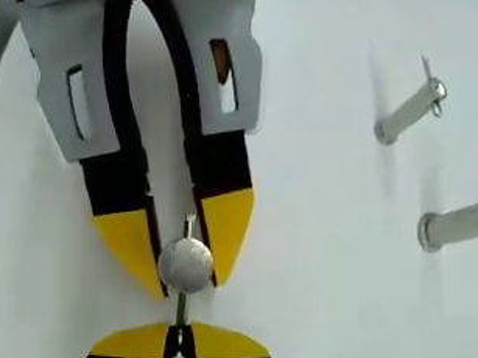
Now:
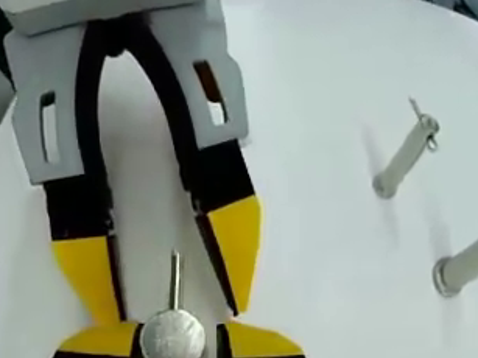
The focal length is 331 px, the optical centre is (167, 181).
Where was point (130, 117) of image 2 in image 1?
[140, 39]
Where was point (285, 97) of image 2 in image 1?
[298, 28]
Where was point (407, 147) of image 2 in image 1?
[413, 102]
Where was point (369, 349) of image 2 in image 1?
[349, 287]
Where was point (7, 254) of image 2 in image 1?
[21, 178]
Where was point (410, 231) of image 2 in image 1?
[403, 181]
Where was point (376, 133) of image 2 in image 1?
[384, 77]
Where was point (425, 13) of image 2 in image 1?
out of view
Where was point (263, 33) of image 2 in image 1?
out of view
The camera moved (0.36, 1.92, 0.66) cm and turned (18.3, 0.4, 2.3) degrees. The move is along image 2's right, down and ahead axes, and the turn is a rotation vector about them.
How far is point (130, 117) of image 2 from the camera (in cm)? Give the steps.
Same point in image 1: (140, 39)
Lens distortion: too large to triangulate
Depth ≈ 22.9 cm
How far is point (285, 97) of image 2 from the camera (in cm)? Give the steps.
Same point in image 1: (298, 28)
Lens distortion: too large to triangulate
Depth ≈ 23.3 cm
